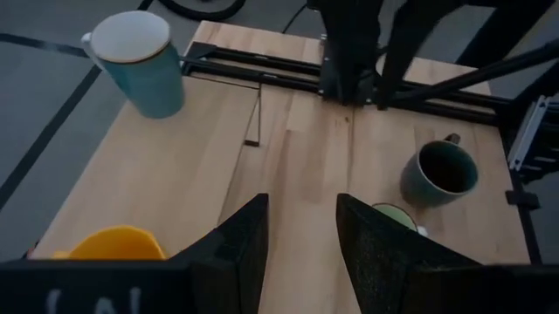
On the screen, which way vertically is the handle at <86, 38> from the orange-yellow mug at <120, 242>? Up or down? Answer in JSON.
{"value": "up"}
Does the orange-yellow mug at <120, 242> need moving right or left to be centred horizontally in the frame? Answer in JSON.
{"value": "right"}
Within the camera frame, is the pale teal-white mug at <128, 48> situated up or down from the orange-yellow mug at <120, 242>? Answer in JSON.
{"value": "up"}
Can you confirm whether the pale teal-white mug at <128, 48> is narrower than 7 centimetres? Answer in JSON.
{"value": false}
Which side of the image should the pale teal-white mug at <128, 48> move toward to become horizontally centred? Answer in JSON.
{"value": "right"}
